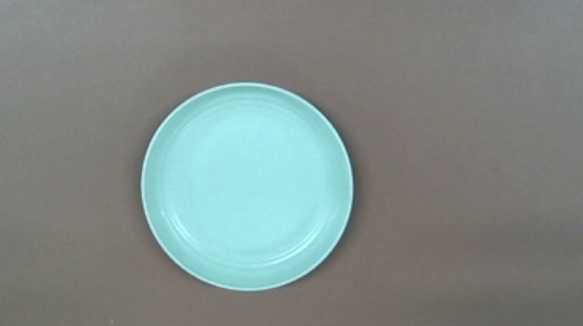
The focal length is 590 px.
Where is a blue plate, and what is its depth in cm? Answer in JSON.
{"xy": [244, 169], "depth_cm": 57.0}
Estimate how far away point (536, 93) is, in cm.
55.2
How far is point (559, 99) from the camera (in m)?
0.553
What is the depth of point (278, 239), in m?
0.581
